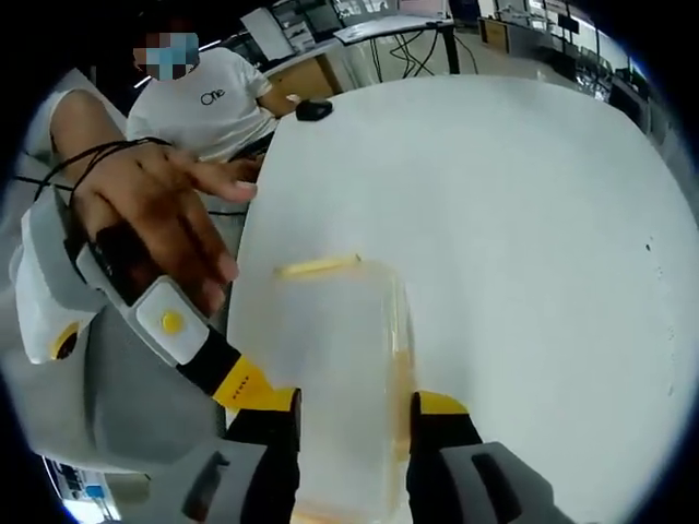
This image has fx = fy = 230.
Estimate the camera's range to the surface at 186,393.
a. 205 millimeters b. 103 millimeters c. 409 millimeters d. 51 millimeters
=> a
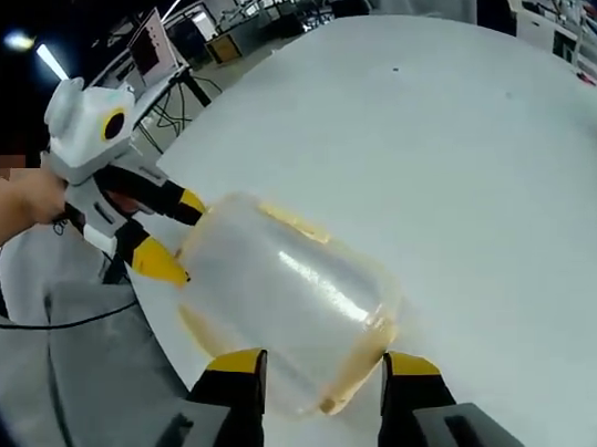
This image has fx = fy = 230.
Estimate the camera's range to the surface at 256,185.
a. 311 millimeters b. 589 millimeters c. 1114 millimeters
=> a
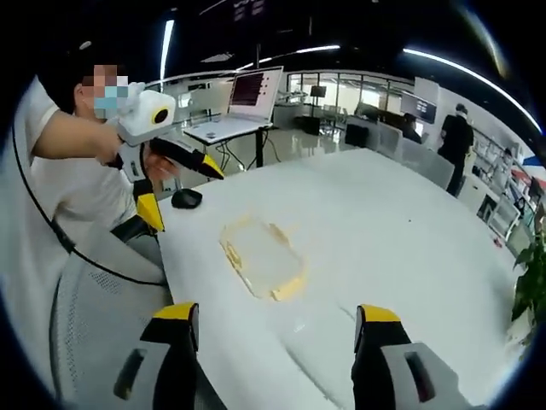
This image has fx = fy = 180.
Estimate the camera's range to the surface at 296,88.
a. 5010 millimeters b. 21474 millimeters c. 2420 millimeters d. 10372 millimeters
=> a
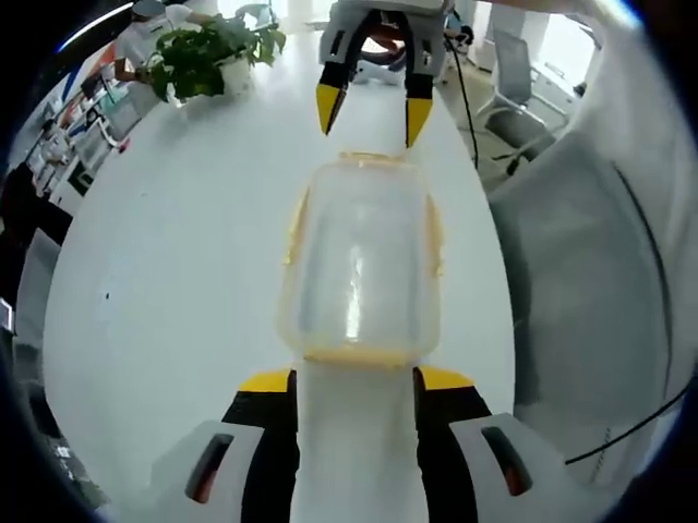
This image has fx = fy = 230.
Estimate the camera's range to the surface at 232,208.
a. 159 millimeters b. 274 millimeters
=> b
